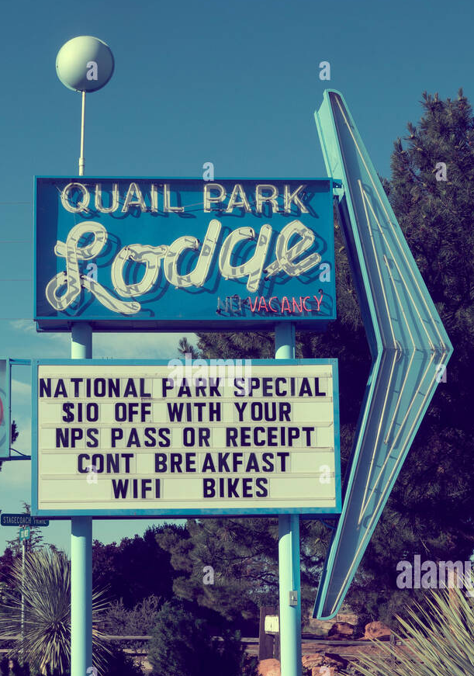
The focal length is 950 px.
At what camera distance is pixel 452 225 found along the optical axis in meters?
18.9

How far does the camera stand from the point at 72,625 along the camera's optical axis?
11.2 metres

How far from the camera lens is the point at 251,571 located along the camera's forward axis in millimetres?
20762

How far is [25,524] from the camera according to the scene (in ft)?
38.9

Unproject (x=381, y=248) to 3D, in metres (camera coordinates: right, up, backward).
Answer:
(1.88, 1.15, -12.57)

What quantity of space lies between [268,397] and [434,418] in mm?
7114

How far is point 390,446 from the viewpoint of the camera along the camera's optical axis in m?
12.0

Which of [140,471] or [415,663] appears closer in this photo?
[415,663]

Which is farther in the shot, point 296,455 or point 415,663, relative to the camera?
point 296,455

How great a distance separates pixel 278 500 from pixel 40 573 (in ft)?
18.1

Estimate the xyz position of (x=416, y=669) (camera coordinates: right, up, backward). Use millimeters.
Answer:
(939, -1730, -4884)

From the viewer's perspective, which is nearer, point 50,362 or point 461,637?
point 461,637

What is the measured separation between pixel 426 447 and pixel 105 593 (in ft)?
42.0

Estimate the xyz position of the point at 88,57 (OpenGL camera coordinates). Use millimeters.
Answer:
(-1994, 3749, -13038)

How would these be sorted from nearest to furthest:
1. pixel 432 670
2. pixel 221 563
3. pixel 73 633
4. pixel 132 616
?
pixel 432 670 < pixel 73 633 < pixel 221 563 < pixel 132 616

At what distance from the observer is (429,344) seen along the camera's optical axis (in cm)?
1224

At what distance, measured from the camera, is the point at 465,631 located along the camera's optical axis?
5.04m

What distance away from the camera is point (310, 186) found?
12.6 metres

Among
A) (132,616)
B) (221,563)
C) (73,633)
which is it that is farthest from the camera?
(132,616)

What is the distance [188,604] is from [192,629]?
116cm

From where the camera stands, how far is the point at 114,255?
12.1 metres

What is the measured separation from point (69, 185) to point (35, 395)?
8.92ft

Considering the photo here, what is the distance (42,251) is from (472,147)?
39.5 feet
